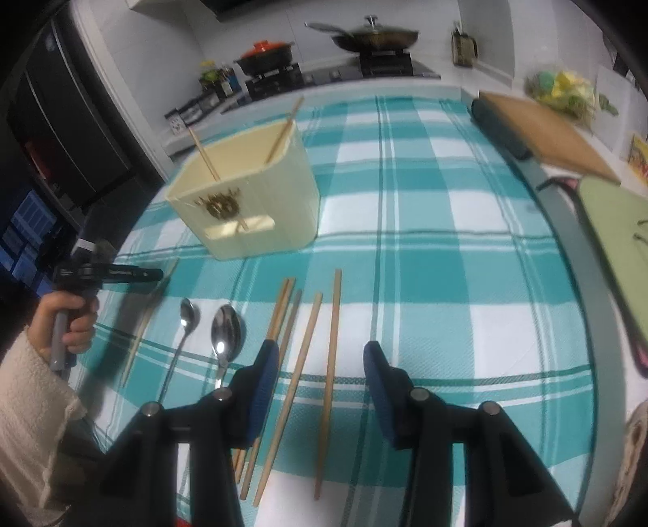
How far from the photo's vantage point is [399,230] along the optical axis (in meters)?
0.290

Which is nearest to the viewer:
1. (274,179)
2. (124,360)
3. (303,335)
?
(274,179)

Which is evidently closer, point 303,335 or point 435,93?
point 303,335

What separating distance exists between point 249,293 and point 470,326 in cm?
24.9

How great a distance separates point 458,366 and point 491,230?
180 millimetres

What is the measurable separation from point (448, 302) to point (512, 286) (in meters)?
0.083

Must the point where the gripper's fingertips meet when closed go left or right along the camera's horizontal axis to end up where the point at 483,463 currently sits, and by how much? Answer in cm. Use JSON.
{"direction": "right", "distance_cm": 4.8}

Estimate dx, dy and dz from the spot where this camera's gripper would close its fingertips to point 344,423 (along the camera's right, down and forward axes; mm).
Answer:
(20, 88, 62)

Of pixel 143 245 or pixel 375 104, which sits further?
pixel 375 104

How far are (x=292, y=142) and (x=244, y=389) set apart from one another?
24.9 cm

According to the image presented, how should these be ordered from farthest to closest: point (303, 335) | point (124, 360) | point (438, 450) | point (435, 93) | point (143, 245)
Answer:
point (435, 93)
point (143, 245)
point (124, 360)
point (303, 335)
point (438, 450)

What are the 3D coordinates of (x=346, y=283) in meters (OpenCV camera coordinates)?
(0.030, 0.003, 0.269)

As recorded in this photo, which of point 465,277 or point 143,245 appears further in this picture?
point 143,245

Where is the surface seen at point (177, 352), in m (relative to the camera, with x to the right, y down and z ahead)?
(-0.181, 0.092, 0.272)

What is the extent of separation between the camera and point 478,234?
0.257 meters

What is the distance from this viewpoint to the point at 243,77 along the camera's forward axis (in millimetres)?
931

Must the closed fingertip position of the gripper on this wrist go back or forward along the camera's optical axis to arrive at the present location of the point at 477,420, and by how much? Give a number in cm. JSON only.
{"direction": "back", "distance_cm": 6.7}

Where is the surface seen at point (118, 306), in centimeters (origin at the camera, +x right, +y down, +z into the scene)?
(-38.3, 5.0, 36.0)

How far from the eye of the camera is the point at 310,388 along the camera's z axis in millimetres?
216

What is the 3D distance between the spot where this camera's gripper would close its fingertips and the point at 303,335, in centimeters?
12.1

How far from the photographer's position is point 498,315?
0.201 m

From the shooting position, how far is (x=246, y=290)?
297 mm

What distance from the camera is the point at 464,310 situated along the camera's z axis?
216 mm

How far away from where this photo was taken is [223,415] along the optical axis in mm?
70

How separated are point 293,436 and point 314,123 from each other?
644 millimetres

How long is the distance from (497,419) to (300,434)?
0.182 metres

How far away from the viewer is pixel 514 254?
0.749ft
